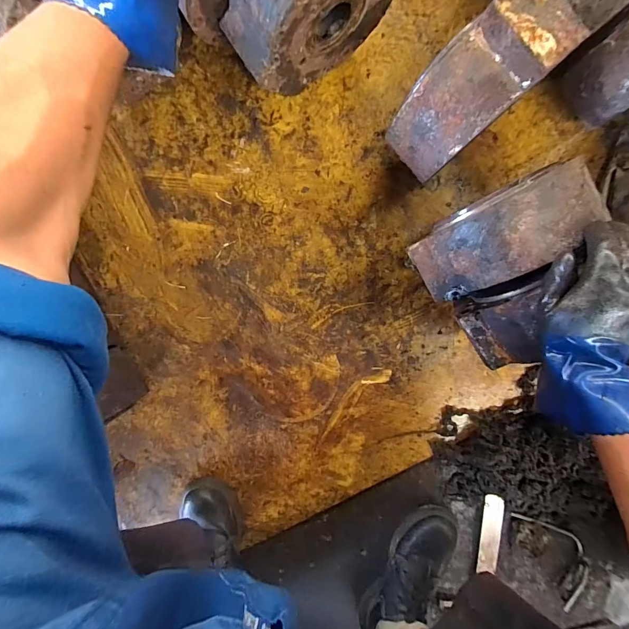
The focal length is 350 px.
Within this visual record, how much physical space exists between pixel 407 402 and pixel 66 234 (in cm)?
55.6

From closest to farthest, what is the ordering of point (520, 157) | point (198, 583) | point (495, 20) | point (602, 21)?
point (198, 583)
point (495, 20)
point (602, 21)
point (520, 157)

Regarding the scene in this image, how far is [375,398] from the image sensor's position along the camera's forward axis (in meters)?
0.630

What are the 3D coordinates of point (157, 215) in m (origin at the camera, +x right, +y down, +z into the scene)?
(-0.279, -0.178, 0.617)

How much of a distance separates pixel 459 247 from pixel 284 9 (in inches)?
13.67

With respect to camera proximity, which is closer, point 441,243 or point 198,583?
point 198,583

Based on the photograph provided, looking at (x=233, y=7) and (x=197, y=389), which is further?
(x=197, y=389)

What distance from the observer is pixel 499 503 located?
60.8cm

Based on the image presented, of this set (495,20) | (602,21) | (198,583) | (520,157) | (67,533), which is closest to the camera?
(67,533)

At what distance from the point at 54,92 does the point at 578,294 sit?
0.477 m

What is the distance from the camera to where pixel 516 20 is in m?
0.327

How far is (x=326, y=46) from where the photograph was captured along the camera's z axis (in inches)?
19.50

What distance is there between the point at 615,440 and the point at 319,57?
60.7 centimetres

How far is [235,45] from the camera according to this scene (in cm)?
46.7

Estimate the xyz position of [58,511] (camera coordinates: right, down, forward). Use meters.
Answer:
(-0.129, 0.099, 0.182)

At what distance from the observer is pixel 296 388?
63.8cm

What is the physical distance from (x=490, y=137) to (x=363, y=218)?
251mm

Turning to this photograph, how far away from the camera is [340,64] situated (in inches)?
22.19

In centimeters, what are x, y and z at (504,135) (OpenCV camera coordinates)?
(32.6, -30.7, 57.0)

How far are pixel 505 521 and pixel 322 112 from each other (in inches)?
30.88

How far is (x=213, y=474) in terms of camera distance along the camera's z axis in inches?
25.63

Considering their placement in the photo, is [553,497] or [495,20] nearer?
[495,20]

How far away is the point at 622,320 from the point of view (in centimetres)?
33.3
